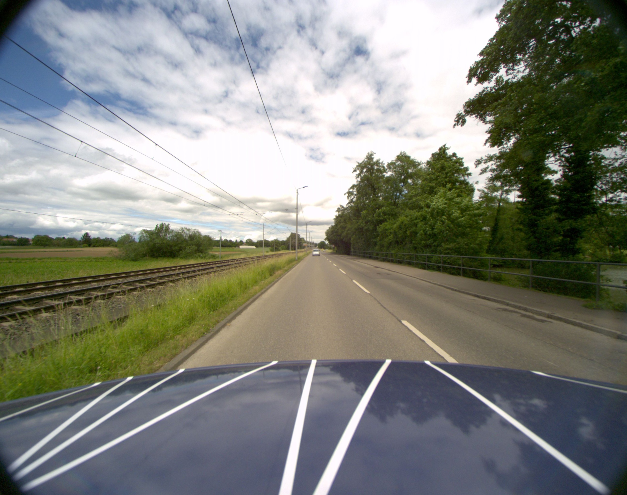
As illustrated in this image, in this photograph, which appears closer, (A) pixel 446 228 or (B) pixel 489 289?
(B) pixel 489 289

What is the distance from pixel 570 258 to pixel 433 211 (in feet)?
24.1

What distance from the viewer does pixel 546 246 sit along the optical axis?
12.4m

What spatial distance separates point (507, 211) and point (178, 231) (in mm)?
73480

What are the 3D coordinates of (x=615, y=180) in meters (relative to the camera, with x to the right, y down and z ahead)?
(14.27, -3.31, 10.46)

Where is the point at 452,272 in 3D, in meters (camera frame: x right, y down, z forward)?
(8.85, 1.42, 14.11)

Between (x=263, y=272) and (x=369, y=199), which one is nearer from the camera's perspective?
(x=263, y=272)

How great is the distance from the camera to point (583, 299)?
10997mm

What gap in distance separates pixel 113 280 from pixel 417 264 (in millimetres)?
19718

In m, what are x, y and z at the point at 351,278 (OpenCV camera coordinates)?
(1.96, 1.55, 11.88)

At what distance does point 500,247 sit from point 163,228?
77114 mm

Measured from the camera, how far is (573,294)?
1086 centimetres

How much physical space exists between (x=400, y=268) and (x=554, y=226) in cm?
895

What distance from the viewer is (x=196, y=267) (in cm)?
1863

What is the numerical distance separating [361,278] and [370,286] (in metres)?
2.54

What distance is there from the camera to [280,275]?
13.2 meters

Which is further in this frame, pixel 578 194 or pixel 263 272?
pixel 578 194

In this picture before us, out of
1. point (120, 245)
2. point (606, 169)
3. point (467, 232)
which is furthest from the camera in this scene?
point (120, 245)

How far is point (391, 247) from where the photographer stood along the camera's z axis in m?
24.3

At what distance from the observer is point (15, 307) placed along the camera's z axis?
19.9 feet

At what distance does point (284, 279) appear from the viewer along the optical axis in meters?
12.5

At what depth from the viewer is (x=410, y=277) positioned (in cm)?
1284

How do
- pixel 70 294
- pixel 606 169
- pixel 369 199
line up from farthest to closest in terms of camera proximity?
pixel 369 199 → pixel 606 169 → pixel 70 294
